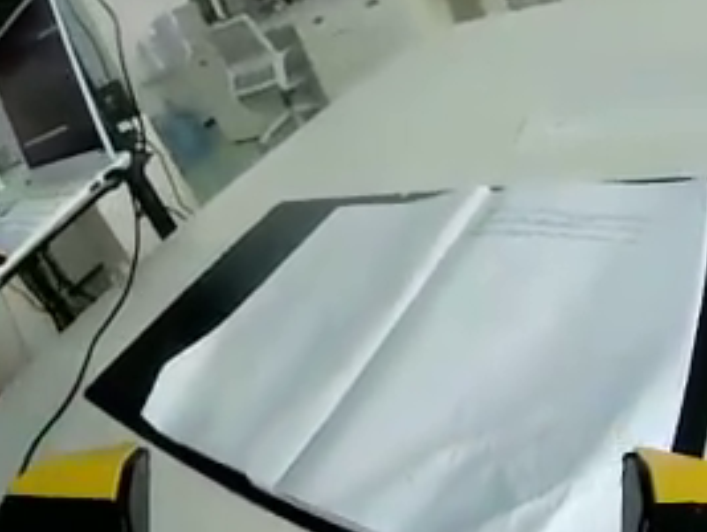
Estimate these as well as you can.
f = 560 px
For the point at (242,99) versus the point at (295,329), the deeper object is the point at (242,99).
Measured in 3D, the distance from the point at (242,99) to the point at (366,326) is 134.3 inches.
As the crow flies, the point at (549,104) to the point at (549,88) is 1.9 inches.
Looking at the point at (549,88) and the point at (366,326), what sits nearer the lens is the point at (366,326).
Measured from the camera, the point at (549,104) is 22.8 inches away.
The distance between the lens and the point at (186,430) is 14.5 inches.
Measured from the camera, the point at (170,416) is 15.3 inches away.
